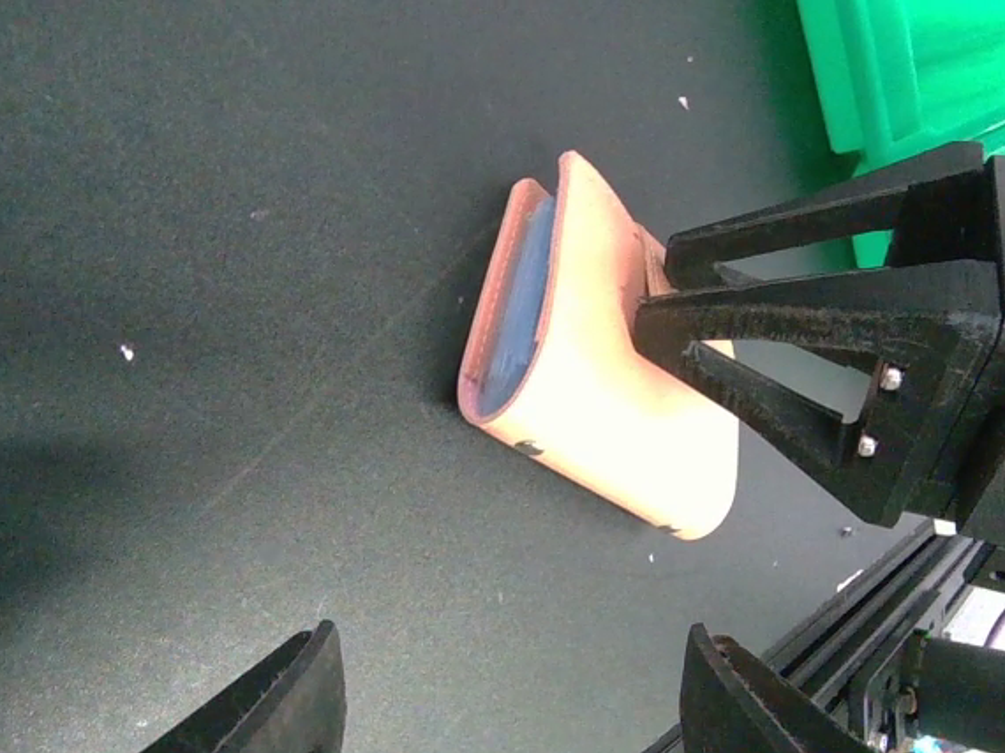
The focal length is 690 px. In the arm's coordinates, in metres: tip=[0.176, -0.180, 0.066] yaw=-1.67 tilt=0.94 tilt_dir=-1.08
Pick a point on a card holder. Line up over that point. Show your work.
Card holder: pixel (556, 383)
Where the gripper would land: (287, 599)
Offset right in the image ≈ 0.052 m
Offset up in the image ≈ 0.044 m
Image right, in the arm's axes = (cos(yaw), sin(yaw)) = (cos(-1.67), sin(-1.67)) = (-0.099, -0.995)
Image up, in the arm's axes = (-sin(yaw), cos(yaw)) = (0.995, -0.099)
Move = offset right × image right + offset up × image up = 0.052 × (-0.099, -0.995) + 0.044 × (0.995, -0.099) = (0.039, -0.056) m
New position = tip + move = (0.176, -0.180) + (0.039, -0.056) = (0.215, -0.236) m
Length of the move = √(0.039² + (-0.056)²) = 0.068 m
Lined up before the move (within 0.02 m)? 0.068 ≥ 0.02, so no
